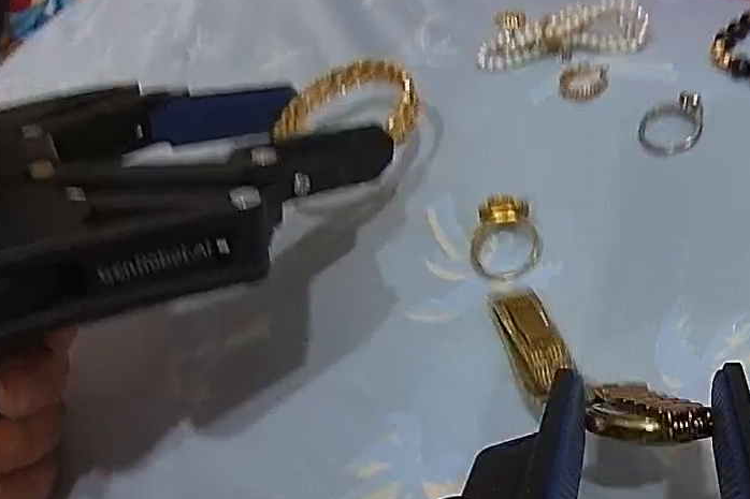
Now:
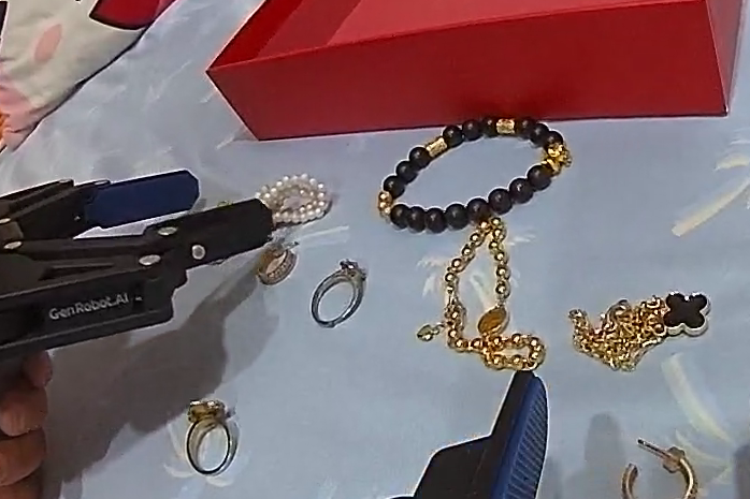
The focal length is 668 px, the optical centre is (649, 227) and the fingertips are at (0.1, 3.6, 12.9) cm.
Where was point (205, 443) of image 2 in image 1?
[493, 243]
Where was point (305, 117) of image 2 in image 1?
out of view
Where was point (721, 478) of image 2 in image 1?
out of view
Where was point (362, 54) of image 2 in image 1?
out of view
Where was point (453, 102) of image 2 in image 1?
out of view
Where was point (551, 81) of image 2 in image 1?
out of view
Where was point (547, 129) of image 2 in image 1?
out of view
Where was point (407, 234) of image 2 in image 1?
[747, 87]
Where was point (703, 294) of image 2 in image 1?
out of view
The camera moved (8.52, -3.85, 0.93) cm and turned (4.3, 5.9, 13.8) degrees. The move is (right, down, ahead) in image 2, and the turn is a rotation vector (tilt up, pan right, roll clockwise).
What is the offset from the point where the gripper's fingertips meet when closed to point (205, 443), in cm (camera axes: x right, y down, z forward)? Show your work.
Match in image 1: (493, 243)
Lens distortion: too large to triangulate
Estimated depth ≈ 17.6 cm
Right of the camera ≈ -14.6 cm
Down from the camera ≈ 7.1 cm
Offset = (right, down, depth) − fingertips = (-14.6, 7.1, 17.6) − (0.1, 3.6, 12.9) = (-14.7, 3.5, 4.7) cm
Between the fingers? no
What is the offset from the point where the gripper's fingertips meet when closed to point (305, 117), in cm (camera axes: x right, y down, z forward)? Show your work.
Match in image 1: out of view, so can't triangulate
Estimated depth ≈ 27.4 cm
Right of the camera ≈ -15.8 cm
Down from the camera ≈ -5.1 cm
Offset = (right, down, depth) − fingertips = (-15.8, -5.1, 27.4) − (0.1, 3.6, 12.9) = (-15.9, -8.7, 14.5) cm
Between the fingers? no
